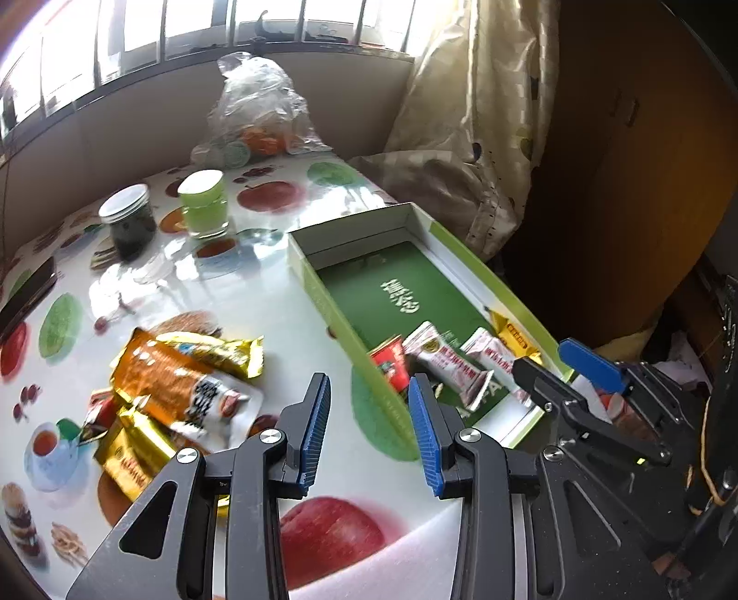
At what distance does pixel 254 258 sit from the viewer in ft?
0.873

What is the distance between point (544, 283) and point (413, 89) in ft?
2.348

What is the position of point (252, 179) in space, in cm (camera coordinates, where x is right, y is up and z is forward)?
(-17.2, 19.6, 37.1)

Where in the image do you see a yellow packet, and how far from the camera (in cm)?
[514, 335], 21.4 cm

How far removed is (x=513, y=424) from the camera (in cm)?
19.0

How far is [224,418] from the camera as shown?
0.156 metres

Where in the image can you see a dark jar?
(127, 222)

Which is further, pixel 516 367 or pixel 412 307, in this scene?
pixel 412 307

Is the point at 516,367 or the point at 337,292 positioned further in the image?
the point at 337,292

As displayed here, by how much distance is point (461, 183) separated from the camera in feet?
1.847

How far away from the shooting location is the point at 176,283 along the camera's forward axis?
0.765 feet

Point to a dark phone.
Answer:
(28, 296)

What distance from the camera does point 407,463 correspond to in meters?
0.169

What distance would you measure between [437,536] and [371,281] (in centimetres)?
21.7

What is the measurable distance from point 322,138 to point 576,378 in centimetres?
65.1

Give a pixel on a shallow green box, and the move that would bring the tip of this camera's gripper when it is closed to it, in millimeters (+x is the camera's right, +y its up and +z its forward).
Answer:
(323, 296), offset (-31, 45, 75)

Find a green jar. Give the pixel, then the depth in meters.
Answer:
[203, 203], 0.246 meters

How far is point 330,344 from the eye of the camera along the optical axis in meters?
0.219

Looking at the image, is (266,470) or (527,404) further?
(527,404)

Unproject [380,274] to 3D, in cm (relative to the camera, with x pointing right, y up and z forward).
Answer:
(1.3, 3.4, 26.9)

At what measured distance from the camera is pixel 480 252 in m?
0.577

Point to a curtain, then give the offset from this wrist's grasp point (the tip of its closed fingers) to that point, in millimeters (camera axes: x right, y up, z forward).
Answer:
(485, 116), offset (246, 437, 320)

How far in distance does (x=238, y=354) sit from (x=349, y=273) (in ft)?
0.418
